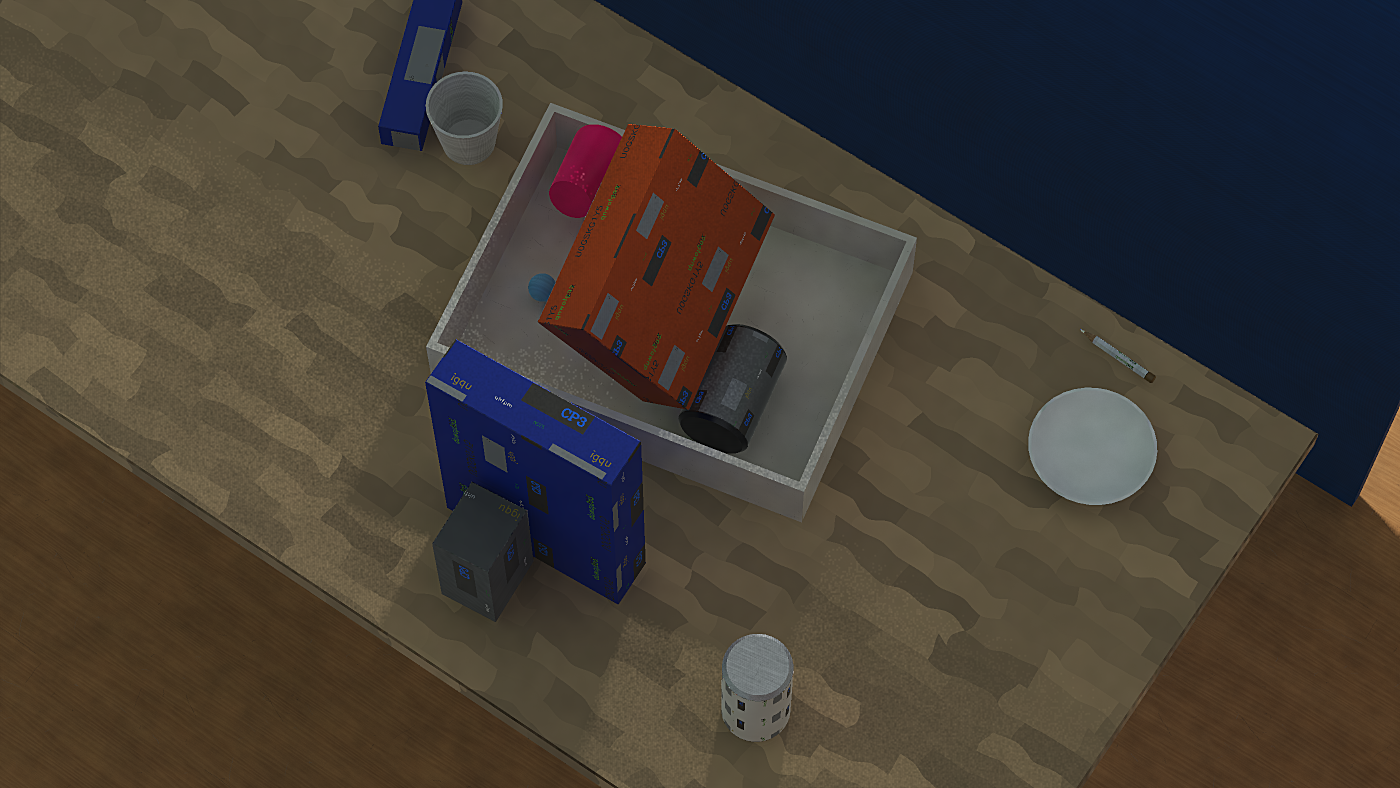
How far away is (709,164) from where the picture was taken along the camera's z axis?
317.8cm

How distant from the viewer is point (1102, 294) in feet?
13.388

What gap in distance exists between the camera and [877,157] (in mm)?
4158

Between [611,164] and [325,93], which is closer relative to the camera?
[611,164]

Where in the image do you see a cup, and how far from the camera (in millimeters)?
(465, 116), 3408 millimeters

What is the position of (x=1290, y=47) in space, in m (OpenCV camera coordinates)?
(0.612, -0.359, 3.401)

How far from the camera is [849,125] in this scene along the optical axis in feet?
13.567

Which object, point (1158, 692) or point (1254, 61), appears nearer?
point (1254, 61)

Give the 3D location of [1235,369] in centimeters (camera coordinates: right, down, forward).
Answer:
(65.6, -3.0, 402.4)

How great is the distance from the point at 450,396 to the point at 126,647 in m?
1.222

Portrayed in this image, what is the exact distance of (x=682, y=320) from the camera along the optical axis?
3.179 m

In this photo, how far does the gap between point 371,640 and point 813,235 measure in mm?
993

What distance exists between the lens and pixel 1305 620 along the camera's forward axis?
4.059m

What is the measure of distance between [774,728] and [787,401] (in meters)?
0.355

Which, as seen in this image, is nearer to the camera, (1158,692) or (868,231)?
(868,231)

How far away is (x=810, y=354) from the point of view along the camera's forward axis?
10.820 ft

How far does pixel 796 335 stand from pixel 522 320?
277mm

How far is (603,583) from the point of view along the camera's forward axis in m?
3.157
